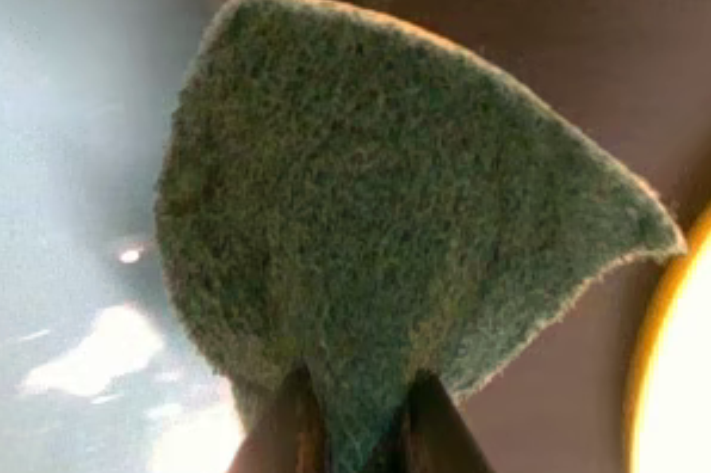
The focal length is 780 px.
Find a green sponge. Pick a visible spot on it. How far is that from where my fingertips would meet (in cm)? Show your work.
Where the fingertips would meet: pixel (350, 412), depth: about 9.5 cm
Green sponge: pixel (397, 216), depth: about 8.9 cm
Ahead = object depth - fingertip depth = 8.9 - 9.5 = -0.6 cm
Right of the fingertips: about 0.5 cm
Down from the fingertips: about -2.5 cm
Total distance = sqrt(ahead^2 + right^2 + down^2) = sqrt((-0.6)^2 + 0.5^2 + (-2.5)^2) = 2.6 cm
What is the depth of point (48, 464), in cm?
17.7
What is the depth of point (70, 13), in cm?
16.5
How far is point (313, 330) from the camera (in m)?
0.09
